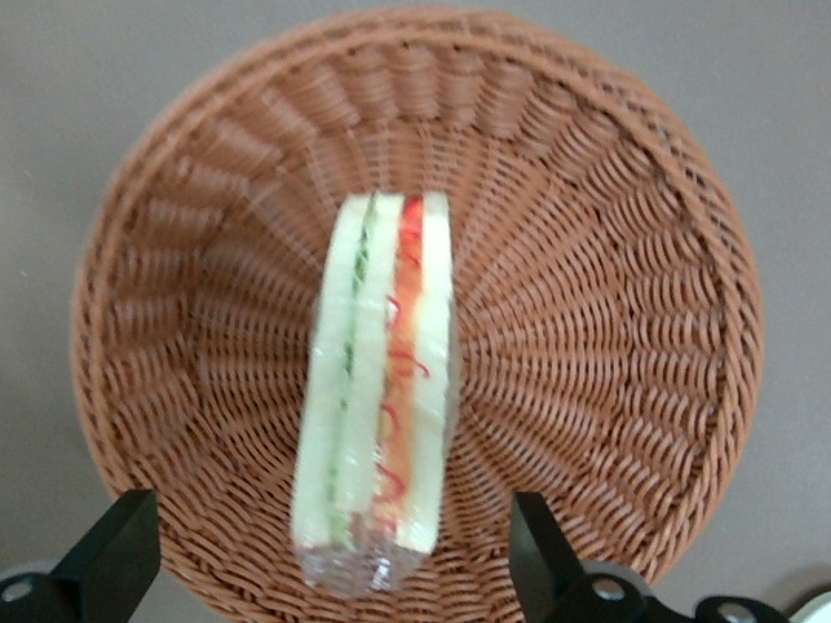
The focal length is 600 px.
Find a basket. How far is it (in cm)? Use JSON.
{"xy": [606, 286], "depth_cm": 28.9}
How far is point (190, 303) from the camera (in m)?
0.294
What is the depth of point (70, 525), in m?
0.330
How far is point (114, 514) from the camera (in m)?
0.132
